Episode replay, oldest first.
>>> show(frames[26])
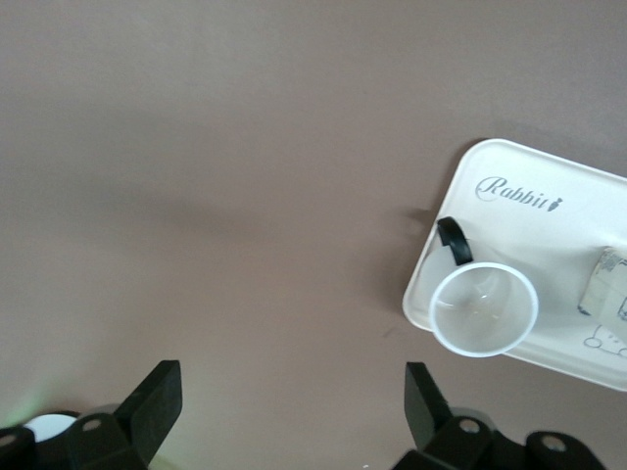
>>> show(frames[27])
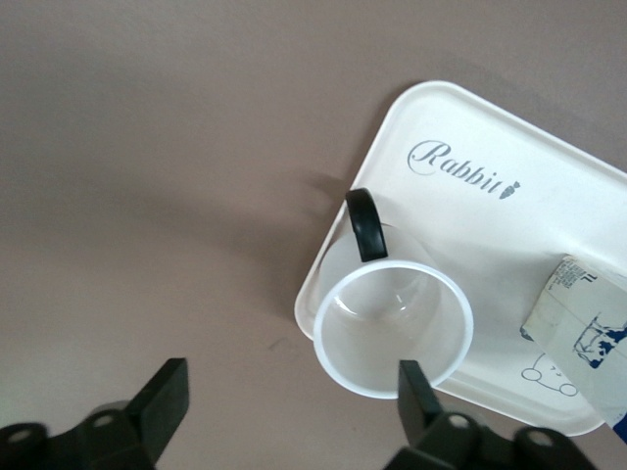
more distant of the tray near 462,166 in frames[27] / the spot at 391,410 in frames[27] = spot at 391,410 in frames[27]
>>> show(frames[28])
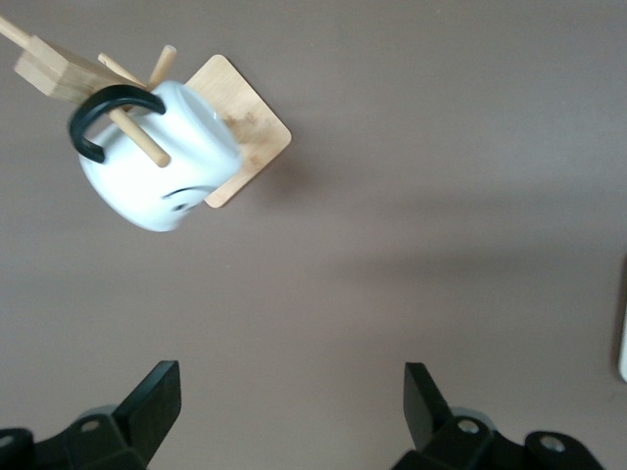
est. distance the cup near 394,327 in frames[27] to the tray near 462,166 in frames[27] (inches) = 5.3
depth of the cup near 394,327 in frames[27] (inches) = 12.0
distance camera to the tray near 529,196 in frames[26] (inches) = 15.3
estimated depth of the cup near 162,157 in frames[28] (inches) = 9.0
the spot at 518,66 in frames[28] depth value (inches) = 20.4
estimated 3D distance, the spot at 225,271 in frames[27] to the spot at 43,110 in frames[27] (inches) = 6.8
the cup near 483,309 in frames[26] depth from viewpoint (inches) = 16.4
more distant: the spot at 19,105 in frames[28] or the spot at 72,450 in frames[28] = spot at 19,105 in frames[28]
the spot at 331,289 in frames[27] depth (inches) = 8.5
